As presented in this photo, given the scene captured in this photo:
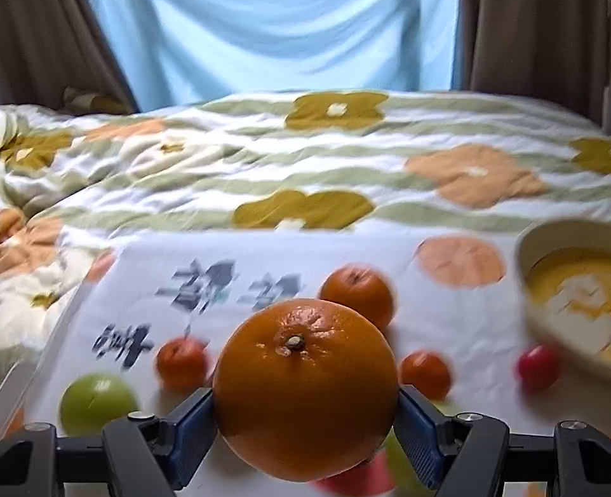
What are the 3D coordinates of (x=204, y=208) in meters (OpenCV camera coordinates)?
(-0.200, -0.080, 0.929)

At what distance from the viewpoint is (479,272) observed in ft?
1.327

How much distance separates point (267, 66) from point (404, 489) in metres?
1.603

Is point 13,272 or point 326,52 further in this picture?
point 326,52

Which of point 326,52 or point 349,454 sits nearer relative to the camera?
point 349,454

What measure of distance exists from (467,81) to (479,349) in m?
1.425

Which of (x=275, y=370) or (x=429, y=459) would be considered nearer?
(x=429, y=459)

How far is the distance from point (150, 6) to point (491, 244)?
5.143 feet

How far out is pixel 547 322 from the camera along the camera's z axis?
0.983 ft

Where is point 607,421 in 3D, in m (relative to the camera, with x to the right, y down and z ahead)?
(0.210, 0.115, 0.263)

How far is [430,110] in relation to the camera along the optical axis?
1204 mm

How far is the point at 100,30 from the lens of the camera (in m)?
1.486

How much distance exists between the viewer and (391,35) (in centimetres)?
153.6

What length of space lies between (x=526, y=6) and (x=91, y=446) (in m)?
1.606

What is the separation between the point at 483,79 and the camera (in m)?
1.436

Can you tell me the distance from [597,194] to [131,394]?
0.934 m

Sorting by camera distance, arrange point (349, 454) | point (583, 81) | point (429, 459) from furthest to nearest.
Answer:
1. point (583, 81)
2. point (349, 454)
3. point (429, 459)

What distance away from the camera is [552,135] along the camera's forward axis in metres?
1.090

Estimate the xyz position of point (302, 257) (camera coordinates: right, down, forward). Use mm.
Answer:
(-3, 9, 444)

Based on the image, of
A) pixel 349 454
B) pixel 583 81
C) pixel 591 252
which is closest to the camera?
pixel 349 454

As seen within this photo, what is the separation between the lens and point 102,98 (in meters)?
1.608

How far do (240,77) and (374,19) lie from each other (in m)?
0.521

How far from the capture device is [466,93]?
1305 mm
